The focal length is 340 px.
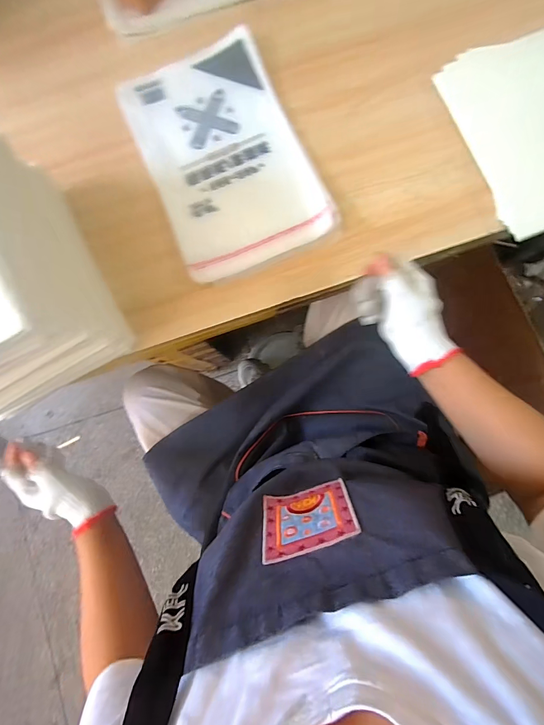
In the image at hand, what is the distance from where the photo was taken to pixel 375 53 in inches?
20.15

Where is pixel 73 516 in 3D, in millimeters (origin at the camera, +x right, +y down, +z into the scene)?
(-245, 190, 424)

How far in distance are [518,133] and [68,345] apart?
26.05 inches

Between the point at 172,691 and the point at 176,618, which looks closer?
the point at 172,691

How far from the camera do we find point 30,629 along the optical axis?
1169 mm

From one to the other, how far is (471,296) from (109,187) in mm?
839

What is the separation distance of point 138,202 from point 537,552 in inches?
22.52

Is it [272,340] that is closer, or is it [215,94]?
[215,94]

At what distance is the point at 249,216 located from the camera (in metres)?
0.485

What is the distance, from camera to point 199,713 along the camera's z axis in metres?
0.193

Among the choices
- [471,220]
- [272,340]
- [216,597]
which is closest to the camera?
[216,597]

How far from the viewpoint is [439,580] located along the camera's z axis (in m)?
0.204

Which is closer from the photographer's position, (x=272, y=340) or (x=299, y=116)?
(x=299, y=116)

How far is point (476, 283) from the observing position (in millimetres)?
859

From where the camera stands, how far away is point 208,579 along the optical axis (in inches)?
10.59

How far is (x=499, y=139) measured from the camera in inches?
20.26

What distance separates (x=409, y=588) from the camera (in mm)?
206

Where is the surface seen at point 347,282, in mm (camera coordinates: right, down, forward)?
(101, -107, 462)

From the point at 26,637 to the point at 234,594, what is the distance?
1.433m

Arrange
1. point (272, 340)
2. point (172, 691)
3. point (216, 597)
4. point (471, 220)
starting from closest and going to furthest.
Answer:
point (172, 691)
point (216, 597)
point (471, 220)
point (272, 340)

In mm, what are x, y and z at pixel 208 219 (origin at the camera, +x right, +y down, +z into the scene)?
(-89, -199, 480)

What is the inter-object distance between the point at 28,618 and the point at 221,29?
169.5cm

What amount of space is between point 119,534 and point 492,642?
423 mm
